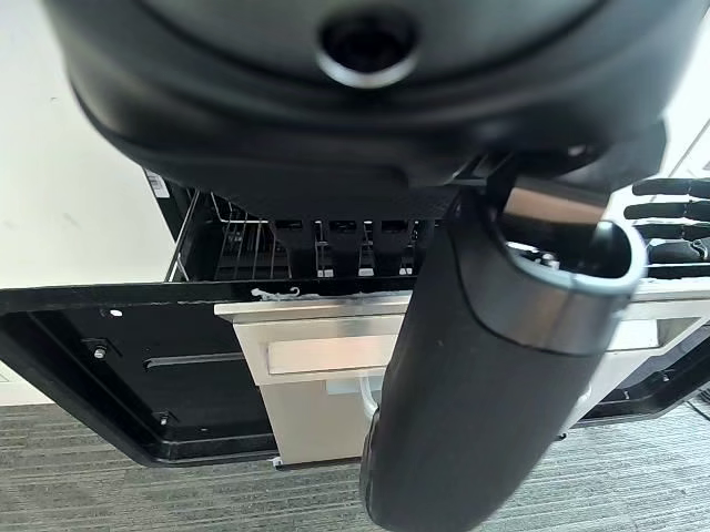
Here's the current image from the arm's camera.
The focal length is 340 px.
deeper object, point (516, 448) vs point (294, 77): Point (516, 448).
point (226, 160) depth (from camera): 2 inches.
